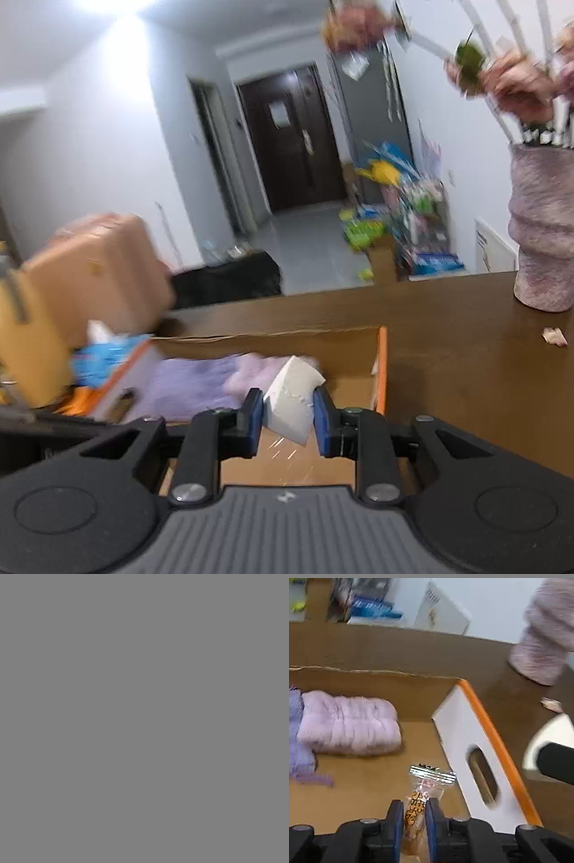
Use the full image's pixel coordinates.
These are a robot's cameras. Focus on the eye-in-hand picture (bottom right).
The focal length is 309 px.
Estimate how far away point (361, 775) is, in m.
0.29
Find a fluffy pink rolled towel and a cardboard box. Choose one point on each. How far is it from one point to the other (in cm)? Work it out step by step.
Fluffy pink rolled towel: at (351, 724), depth ~ 28.8 cm
Cardboard box: at (318, 798), depth ~ 26.2 cm
Difference across the image ~ 7.2 cm
Depth difference = 28.8 - 26.2 = 2.6 cm
Total distance = sqrt(difference across the image**2 + depth difference**2) = sqrt(7.2**2 + 2.6**2) = 7.7 cm
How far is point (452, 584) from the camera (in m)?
1.20
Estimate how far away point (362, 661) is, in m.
0.43
